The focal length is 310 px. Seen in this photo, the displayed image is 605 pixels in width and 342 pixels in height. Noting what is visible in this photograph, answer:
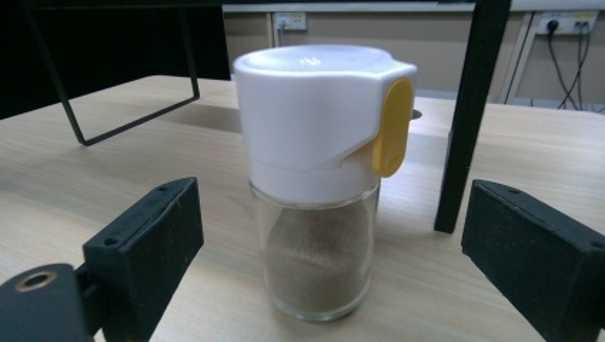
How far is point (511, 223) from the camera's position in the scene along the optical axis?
78 millimetres

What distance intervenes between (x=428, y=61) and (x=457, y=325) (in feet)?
4.535

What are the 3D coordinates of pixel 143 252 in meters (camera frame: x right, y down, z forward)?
(-0.034, 0.018, 0.067)

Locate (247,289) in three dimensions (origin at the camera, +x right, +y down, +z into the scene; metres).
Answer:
(-0.032, 0.071, 0.183)

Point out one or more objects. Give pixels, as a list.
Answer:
- jar (314, 177)

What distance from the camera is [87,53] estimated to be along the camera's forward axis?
113.3 cm

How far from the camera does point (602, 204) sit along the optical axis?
26.2 centimetres

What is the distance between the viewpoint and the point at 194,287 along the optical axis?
18.7 centimetres

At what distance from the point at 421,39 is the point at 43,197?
1.390 metres

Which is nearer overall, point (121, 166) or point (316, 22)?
point (121, 166)

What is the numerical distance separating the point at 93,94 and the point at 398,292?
602mm

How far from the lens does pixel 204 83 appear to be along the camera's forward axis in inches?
23.23

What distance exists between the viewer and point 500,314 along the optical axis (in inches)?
6.45

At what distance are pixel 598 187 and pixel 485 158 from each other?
0.093 m

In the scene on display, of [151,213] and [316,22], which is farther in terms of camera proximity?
[316,22]

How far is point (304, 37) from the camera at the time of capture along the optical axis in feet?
4.895

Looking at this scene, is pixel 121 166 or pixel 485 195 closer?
pixel 485 195

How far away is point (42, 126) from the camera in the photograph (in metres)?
0.429
